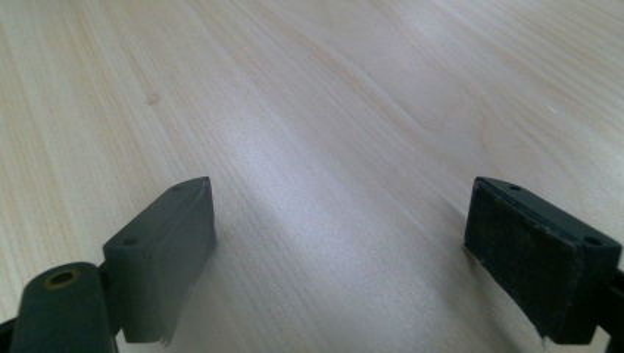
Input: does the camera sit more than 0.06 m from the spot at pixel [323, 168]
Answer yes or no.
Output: Yes
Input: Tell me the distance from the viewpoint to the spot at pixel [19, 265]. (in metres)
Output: Around 0.099 m
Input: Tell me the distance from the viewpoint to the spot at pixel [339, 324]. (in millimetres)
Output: Around 90 mm
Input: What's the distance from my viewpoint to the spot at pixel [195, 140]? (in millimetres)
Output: Around 121 mm
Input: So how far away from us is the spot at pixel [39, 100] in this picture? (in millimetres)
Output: Around 132 mm
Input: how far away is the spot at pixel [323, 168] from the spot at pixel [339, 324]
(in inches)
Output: Around 2.0 in
